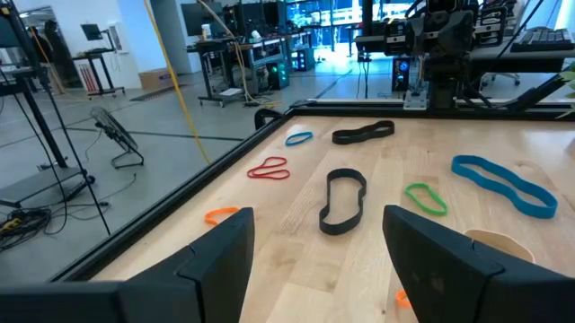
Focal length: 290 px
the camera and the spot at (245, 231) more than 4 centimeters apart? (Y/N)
Y
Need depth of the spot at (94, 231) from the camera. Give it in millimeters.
1897 millimeters
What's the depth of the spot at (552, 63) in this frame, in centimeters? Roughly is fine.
89 centimeters
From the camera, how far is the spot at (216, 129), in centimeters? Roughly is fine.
354 centimeters
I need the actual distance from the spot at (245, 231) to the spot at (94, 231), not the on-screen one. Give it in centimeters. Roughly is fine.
225 centimeters
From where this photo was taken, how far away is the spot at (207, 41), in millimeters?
4374 millimeters
